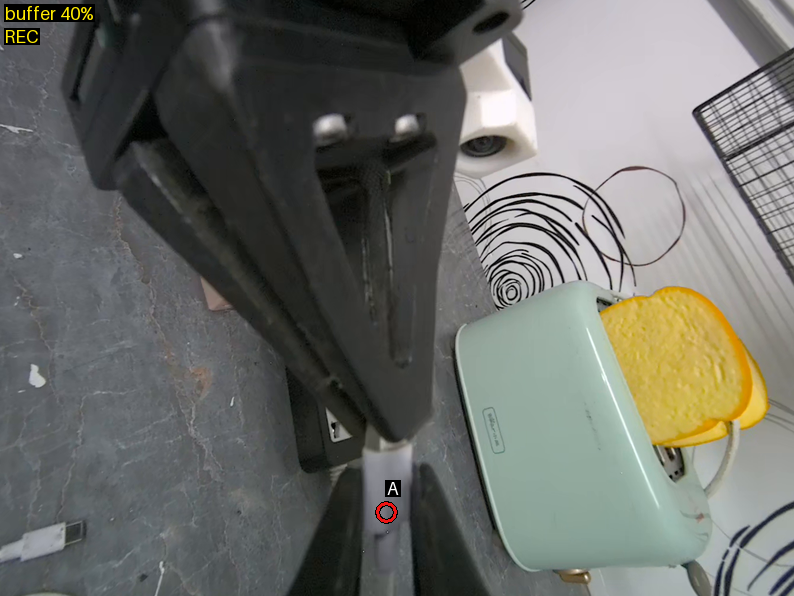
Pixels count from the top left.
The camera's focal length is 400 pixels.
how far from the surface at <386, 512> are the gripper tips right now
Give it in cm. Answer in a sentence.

The fingertips are 0.9 centimetres from the surface at <386, 512>.

